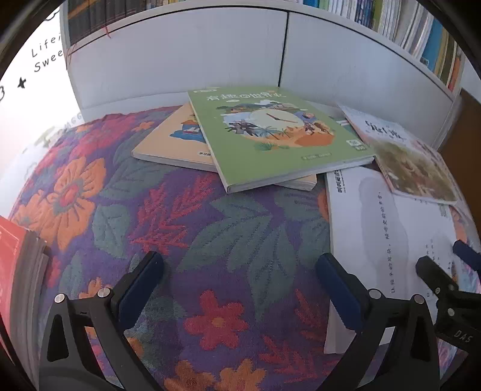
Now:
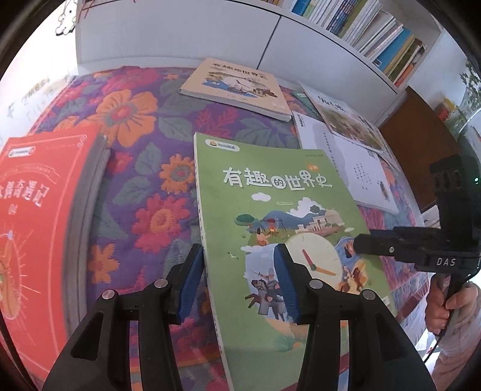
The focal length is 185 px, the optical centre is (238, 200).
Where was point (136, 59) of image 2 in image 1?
[128, 101]
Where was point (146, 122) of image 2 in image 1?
[84, 214]
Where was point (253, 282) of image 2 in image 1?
out of view
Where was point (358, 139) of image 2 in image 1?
[428, 189]
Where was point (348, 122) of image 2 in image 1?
[411, 159]
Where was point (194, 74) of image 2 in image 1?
[169, 118]
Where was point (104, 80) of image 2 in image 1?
[79, 138]
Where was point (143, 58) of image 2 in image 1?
[135, 99]
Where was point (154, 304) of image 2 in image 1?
on the gripper
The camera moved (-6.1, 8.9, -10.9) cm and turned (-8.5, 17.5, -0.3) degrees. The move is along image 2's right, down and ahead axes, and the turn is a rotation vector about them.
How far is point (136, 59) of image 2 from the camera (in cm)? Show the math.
In image 1: (128, 101)
Lens distortion: too large to triangulate
Depth: about 28.5 cm
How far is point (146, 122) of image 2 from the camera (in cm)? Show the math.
In image 1: (84, 214)
Lens distortion: too large to triangulate
Depth: about 18.4 cm
